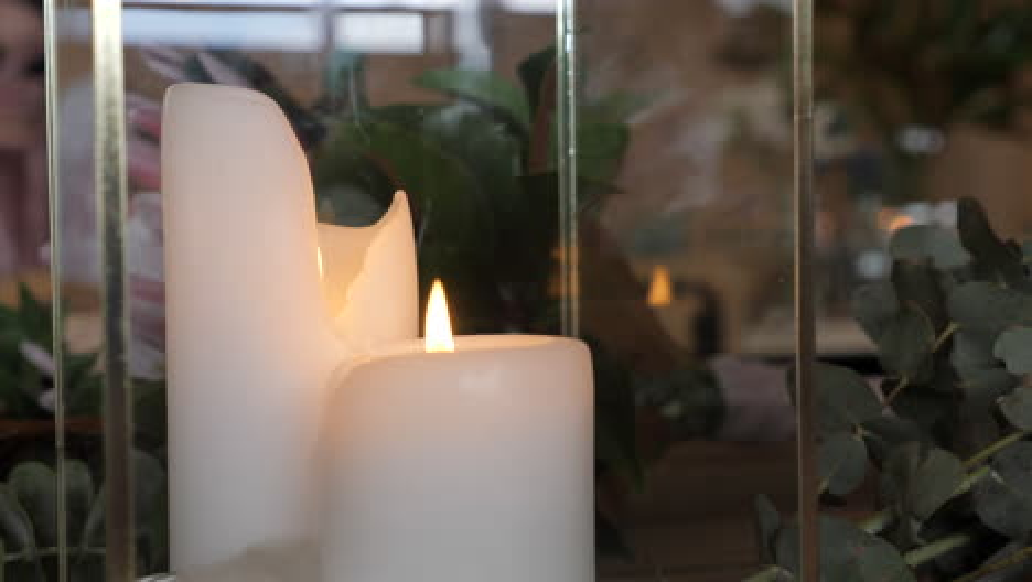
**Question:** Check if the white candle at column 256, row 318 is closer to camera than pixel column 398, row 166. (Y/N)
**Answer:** Y

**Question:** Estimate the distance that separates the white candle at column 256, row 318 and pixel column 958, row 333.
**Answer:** 23.3 centimetres

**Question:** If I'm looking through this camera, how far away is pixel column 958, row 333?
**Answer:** 61.4 centimetres

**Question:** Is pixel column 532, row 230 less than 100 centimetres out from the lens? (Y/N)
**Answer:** Y

